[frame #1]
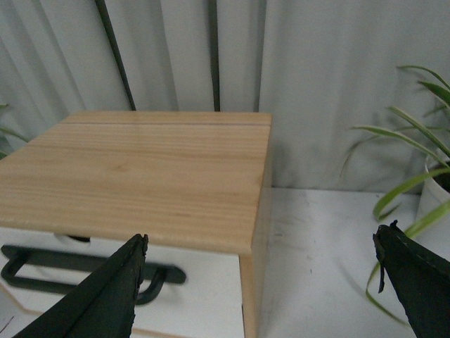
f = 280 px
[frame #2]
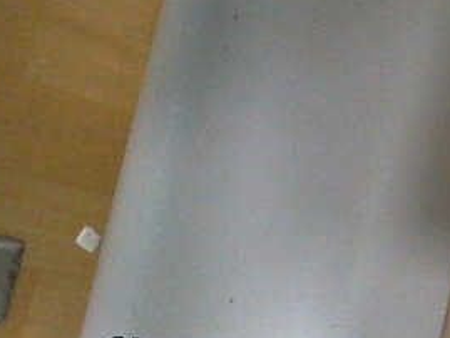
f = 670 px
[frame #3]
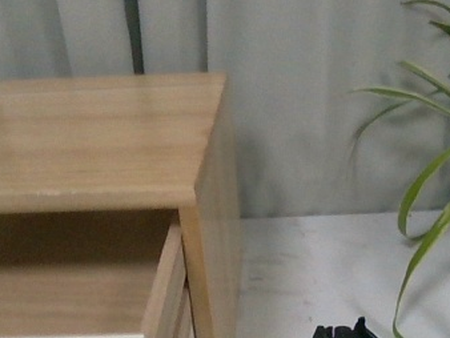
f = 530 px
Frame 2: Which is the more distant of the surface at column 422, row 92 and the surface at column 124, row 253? surface at column 422, row 92
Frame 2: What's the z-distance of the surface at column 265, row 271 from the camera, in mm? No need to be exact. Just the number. 259
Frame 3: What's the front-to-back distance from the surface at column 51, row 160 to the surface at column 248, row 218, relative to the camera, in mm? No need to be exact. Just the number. 351
